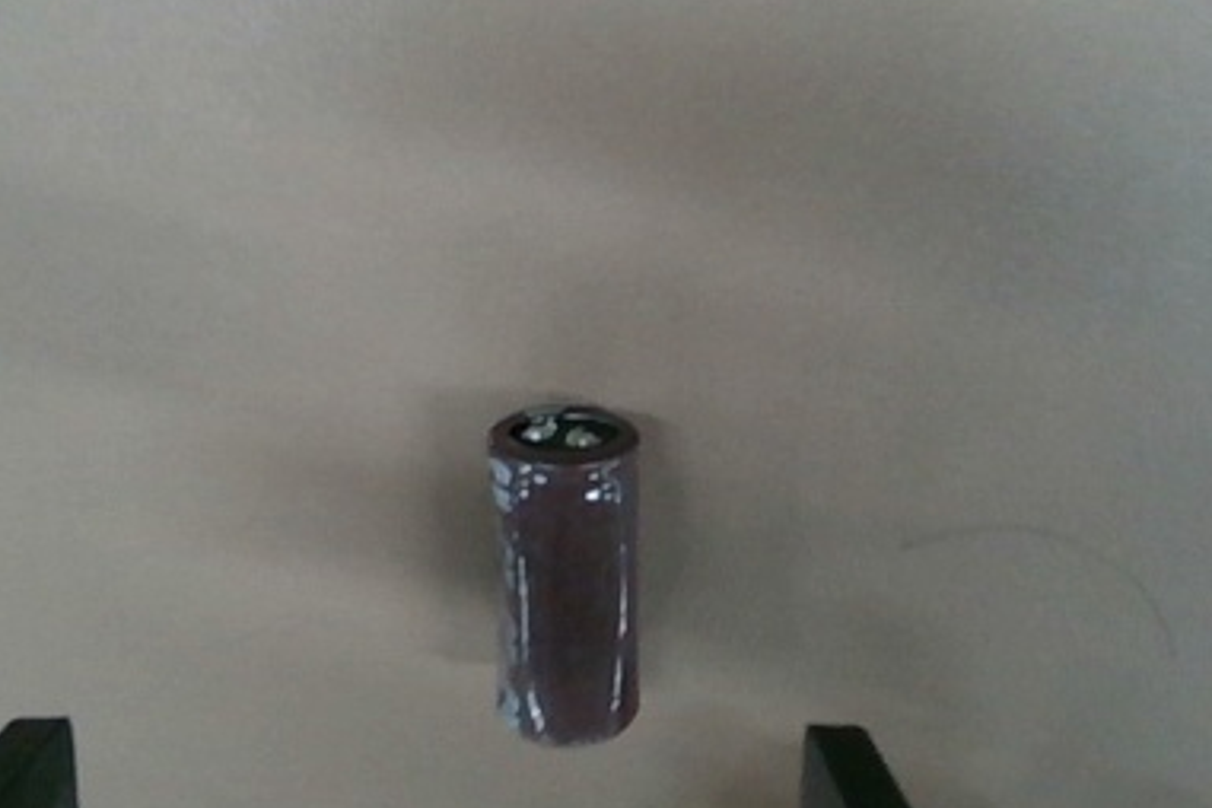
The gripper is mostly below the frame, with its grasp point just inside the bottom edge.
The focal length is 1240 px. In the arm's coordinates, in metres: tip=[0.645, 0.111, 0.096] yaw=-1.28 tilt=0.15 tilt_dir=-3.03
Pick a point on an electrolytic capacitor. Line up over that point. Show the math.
Electrolytic capacitor: at (564, 462)
Going straight down, the gripper lands at: (480, 505)
Error right in the image ≈ 0.017 m
Error up in the image ≈ 0.020 m
Image right, in the arm's axes = (cos(yaw), sin(yaw)) = (cos(-1.28), sin(-1.28)) = (0.287, -0.958)
Image up, in the arm's axes = (-sin(yaw), cos(yaw)) = (0.958, 0.287)
Move = error right × image right + error up × image up = 0.017 × (0.287, -0.958) + 0.020 × (0.958, 0.287) = (0.024, -0.011) m
Goal = tip + move = (0.645, 0.111) + (0.024, -0.011) = (0.669, 0.100) m
Length of the move = √(0.024² + (-0.011)²) = 0.026 m
Lined up to begin with (within 0.02 m)? 0.026 ≥ 0.02, so no
